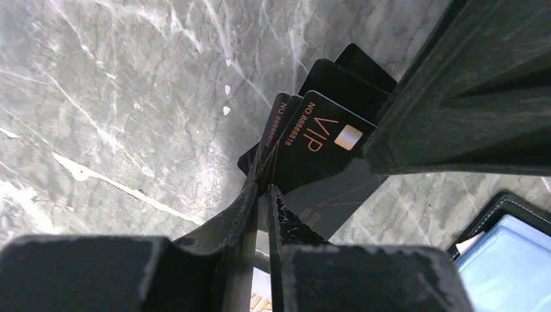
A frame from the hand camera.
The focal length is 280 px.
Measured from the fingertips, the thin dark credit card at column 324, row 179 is 3.3 centimeters away.
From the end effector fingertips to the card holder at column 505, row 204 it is 14.7 centimeters.
